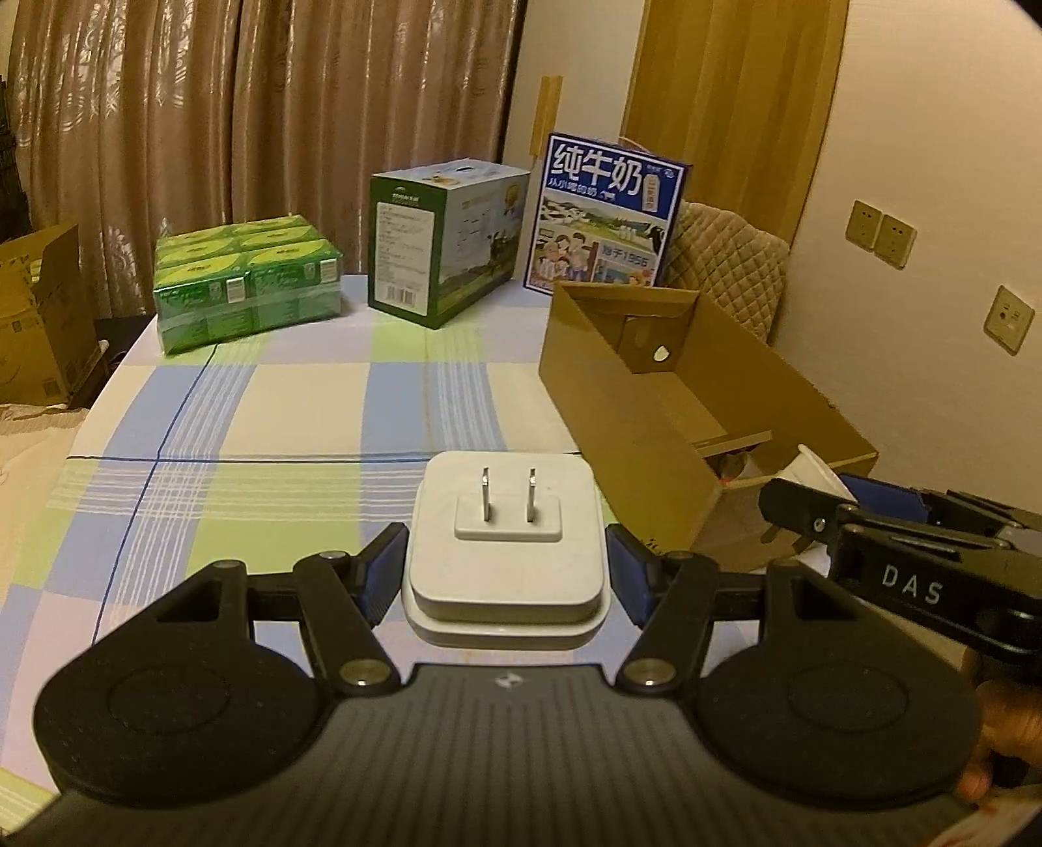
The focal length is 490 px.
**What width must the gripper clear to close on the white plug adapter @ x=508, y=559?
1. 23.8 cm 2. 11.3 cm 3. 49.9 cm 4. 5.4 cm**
4. 5.4 cm

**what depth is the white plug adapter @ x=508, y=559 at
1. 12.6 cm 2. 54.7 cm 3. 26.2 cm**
1. 12.6 cm

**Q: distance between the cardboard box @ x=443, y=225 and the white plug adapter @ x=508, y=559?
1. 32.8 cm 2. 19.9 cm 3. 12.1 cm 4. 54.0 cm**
4. 54.0 cm

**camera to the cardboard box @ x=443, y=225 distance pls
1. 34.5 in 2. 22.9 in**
2. 22.9 in

